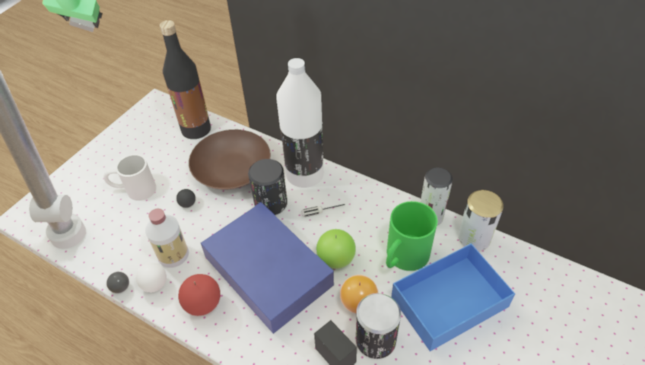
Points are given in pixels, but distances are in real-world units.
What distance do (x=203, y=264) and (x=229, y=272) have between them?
10.2 cm

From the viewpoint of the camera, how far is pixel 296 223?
3.826 ft

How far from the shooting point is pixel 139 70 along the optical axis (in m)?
2.87

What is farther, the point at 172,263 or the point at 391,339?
the point at 172,263

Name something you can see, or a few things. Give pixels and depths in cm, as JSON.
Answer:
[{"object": "ball", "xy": [117, 282], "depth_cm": 103.9}, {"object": "mug", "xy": [136, 182], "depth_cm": 117.7}]

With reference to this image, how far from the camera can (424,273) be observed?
3.421 feet

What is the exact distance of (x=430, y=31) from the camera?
1.32m

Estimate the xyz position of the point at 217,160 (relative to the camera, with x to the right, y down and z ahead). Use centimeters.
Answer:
(-24.7, -5.1, 128.8)

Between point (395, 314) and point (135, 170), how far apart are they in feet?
2.24

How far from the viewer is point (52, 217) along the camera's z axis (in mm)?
1069

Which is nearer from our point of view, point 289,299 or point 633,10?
point 289,299

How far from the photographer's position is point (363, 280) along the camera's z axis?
998 mm

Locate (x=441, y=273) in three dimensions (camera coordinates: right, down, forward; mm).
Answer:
(235, 179, 1073)

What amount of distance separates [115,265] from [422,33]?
887mm

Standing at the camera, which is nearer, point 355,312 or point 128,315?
point 355,312

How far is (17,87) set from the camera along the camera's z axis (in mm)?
2807

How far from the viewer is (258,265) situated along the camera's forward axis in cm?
103.6

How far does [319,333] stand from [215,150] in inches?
21.90
